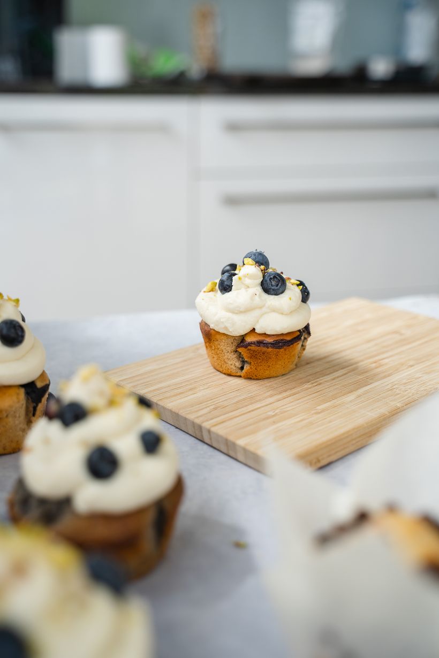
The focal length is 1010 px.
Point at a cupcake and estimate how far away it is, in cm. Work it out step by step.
Pixel: (100, 474)
Edge pixels: (65, 385), (141, 574)
Size in the image = √((141 - 65)² + (574 - 385)²) = 204 px
Physical size ≈ 8.2 cm
Depth = focal length · physical size / size in the image = 1010 · 8.2 / 204 = 40.6 cm
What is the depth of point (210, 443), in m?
0.53
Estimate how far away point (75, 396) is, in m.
0.41
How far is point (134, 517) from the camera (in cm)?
40.0
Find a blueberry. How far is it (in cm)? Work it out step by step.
Pixel: (106, 572)
Edge pixels: (86, 556), (124, 587)
Size in the image = √((124 - 86)² + (587 - 556)²) = 49 px
Physical size ≈ 1.6 cm
Depth = focal length · physical size / size in the image = 1010 · 1.6 / 49 = 33.0 cm
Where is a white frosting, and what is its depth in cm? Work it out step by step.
Pixel: (91, 432)
Edge pixels: (26, 439), (178, 464)
Size in the image = √((178 - 26)² + (464 - 439)²) = 154 px
Physical size ≈ 6.2 cm
Depth = focal length · physical size / size in the image = 1010 · 6.2 / 154 = 40.7 cm
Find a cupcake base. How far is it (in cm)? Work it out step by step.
Pixel: (105, 529)
Edge pixels: (9, 511), (169, 538)
Size in the image = √((169 - 9)² + (538 - 511)²) = 162 px
Physical size ≈ 6.5 cm
Depth = focal length · physical size / size in the image = 1010 · 6.5 / 162 = 40.5 cm
